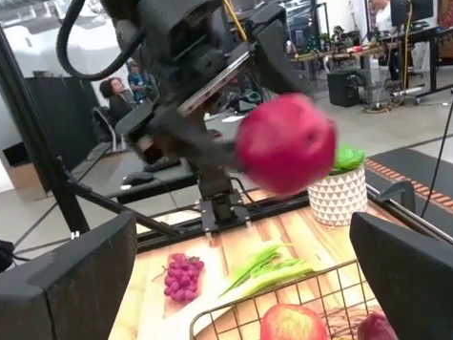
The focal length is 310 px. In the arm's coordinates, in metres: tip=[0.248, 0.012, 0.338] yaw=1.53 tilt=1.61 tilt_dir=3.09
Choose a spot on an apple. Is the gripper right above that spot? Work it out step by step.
Apple: pixel (291, 321)
Going straight down, the gripper lands: below the image
Gap right in the image ≈ 0.016 m
Gap up in the image ≈ 0.168 m
Image right, in the arm's axes = (cos(yaw), sin(yaw)) = (cos(1.53), sin(1.53)) = (0.041, 0.999)
Image up, in the arm's axes = (-sin(yaw), cos(yaw)) = (-0.999, 0.041)
Move = gap right × image right + gap up × image up = 0.016 × (0.041, 0.999) + 0.168 × (-0.999, 0.041) = (-0.167, 0.023) m
Goal = tip + move = (0.248, 0.012) + (-0.167, 0.023) = (0.081, 0.035) m
Length of the move = √((-0.167)² + 0.023²) = 0.169 m
Lined up (within 0.02 m)? 0.169 ≥ 0.02, so no
